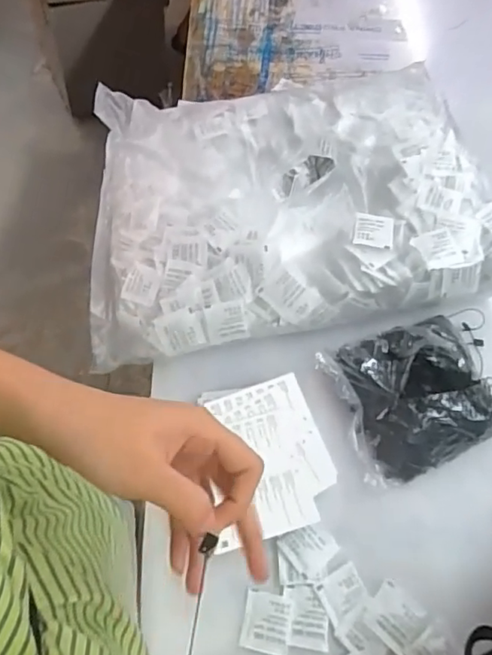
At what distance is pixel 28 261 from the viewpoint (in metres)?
1.714

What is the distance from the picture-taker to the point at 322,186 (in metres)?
0.560

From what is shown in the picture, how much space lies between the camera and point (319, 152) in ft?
2.084

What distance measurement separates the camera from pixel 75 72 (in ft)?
6.078

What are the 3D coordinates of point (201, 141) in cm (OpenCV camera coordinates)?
(-5.3, -21.7, 61.3)

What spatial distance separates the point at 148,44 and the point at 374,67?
3.688 feet

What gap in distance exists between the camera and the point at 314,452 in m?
0.501

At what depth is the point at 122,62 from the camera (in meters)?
1.761

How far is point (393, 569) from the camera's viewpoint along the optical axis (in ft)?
1.647

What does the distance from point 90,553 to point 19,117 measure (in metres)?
2.080

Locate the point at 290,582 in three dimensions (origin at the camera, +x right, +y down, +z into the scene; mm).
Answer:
(37, 212, 493)

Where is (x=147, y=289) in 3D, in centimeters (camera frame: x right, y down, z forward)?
(-10.1, -4.1, 55.6)

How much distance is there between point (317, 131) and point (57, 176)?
1420 mm

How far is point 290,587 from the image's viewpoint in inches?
19.34

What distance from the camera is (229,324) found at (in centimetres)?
54.2

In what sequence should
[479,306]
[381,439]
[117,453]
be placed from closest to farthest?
[117,453] → [381,439] → [479,306]

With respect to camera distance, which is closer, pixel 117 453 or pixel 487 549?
pixel 117 453

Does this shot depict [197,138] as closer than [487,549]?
No

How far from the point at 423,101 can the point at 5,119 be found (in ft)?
6.372

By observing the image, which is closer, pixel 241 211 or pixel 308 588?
pixel 308 588

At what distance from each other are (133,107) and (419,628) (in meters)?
0.617

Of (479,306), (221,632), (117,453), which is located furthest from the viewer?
(479,306)

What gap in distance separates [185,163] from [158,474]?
1.317 ft
